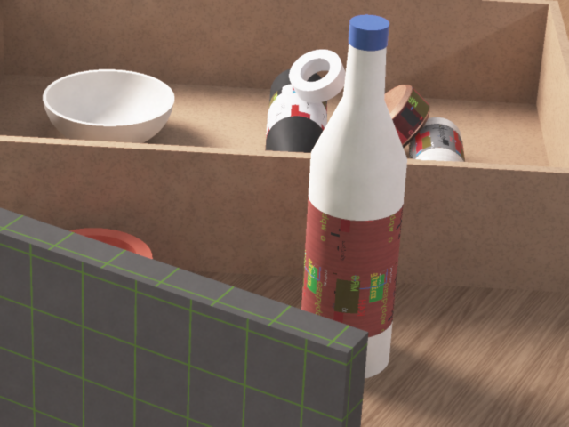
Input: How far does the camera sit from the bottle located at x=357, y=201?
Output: ~1.4 m
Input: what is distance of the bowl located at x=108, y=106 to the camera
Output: ~1.9 m
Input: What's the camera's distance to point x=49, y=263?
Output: ~0.8 m
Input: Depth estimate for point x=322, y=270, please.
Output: ~1.4 m
